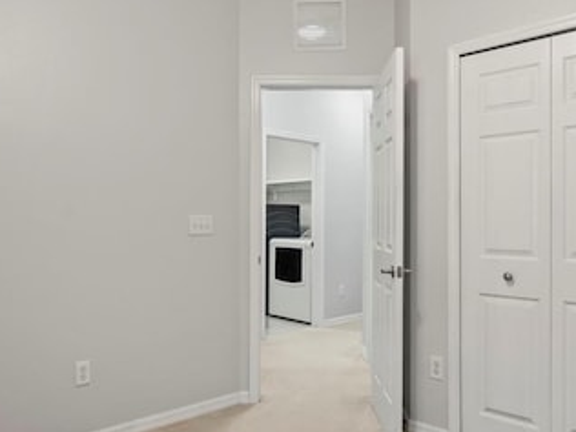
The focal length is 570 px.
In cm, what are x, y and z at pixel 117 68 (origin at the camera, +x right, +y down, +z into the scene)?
(-89, -77, 293)

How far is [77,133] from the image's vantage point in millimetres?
2780

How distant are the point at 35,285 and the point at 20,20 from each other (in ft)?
4.01

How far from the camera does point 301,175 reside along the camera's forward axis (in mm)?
7329

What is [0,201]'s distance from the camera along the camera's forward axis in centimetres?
253

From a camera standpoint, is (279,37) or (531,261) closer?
(531,261)

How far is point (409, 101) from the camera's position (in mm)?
3087

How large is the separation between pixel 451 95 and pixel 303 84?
3.17ft

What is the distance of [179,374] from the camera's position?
126 inches

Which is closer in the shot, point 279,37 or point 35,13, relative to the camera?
point 35,13

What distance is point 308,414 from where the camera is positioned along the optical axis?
10.9 ft

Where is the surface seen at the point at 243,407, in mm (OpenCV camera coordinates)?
(-271, 1143, 3420)

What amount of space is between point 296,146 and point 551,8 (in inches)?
196

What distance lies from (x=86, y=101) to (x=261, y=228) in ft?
4.21

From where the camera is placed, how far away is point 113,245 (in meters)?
2.92

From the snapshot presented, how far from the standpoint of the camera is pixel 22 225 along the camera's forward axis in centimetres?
260

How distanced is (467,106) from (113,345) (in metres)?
2.14

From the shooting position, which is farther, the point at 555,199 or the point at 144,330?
the point at 144,330

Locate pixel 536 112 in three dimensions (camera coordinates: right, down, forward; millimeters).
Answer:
(1107, -465, 2566)

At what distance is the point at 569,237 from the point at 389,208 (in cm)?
86

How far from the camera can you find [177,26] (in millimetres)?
3169
